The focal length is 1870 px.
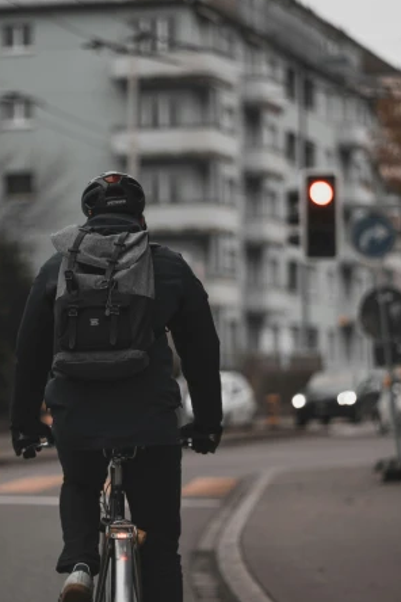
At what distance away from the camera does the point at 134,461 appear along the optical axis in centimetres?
626

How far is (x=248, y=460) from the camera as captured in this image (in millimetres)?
29439

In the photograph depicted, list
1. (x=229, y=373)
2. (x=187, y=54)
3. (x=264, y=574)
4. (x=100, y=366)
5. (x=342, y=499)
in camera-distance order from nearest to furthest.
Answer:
(x=100, y=366) → (x=264, y=574) → (x=342, y=499) → (x=229, y=373) → (x=187, y=54)

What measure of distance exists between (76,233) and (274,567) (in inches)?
239

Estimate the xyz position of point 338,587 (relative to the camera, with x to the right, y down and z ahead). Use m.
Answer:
(0.79, 1.64, 10.71)

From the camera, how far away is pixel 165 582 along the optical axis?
6.32 metres

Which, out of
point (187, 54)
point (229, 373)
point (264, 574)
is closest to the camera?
point (264, 574)

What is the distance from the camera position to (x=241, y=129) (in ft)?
247

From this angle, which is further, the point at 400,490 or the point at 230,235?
the point at 230,235

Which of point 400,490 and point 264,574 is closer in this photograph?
point 264,574

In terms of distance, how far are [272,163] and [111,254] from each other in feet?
230

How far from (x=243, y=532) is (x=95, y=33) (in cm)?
5677

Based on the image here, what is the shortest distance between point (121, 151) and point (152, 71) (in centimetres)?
339

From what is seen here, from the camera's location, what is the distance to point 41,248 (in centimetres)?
6895

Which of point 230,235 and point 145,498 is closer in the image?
point 145,498

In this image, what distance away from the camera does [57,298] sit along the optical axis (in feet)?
20.3

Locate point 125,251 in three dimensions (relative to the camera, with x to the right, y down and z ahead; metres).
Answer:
(-0.25, -0.16, 6.21)

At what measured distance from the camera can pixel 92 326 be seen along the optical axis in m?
6.12

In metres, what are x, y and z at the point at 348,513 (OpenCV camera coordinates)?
(1.27, 1.82, 16.08)

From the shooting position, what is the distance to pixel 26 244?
177 ft

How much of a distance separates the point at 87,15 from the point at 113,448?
65.5m

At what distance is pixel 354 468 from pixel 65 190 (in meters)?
39.6

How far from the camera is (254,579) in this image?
1133 centimetres
